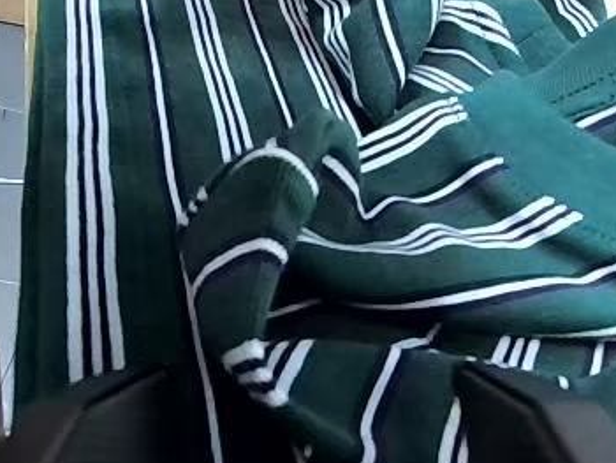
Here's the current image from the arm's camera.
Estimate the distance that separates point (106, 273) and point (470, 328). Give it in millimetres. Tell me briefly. The estimated distance from point (470, 328) to point (106, 273) is 82 millimetres.
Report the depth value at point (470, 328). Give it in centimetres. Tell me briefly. The camera sees point (470, 328) at a depth of 11.8 centimetres.
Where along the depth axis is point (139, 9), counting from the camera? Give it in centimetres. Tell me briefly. Along the camera's viewing axis, point (139, 9) is 19.3 centimetres out.
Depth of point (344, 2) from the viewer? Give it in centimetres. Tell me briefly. The depth of point (344, 2) is 18.4 centimetres.
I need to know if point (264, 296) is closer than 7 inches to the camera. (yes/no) Yes.
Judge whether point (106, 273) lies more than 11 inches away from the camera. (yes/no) No.
